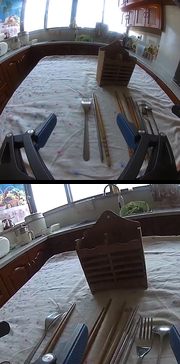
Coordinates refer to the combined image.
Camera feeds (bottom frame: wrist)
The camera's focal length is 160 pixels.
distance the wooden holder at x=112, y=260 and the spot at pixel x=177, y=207 I'd say 1357 millimetres.
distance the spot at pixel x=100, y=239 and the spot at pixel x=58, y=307 I'd say 197 millimetres.
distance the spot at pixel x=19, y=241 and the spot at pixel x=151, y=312 I'd say 1679 millimetres.
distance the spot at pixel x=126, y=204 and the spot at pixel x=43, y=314 I'd say 1677 millimetres.
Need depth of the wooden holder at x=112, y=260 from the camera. Roughly 345 millimetres from the viewpoint.
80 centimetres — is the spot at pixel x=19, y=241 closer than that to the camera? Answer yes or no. no
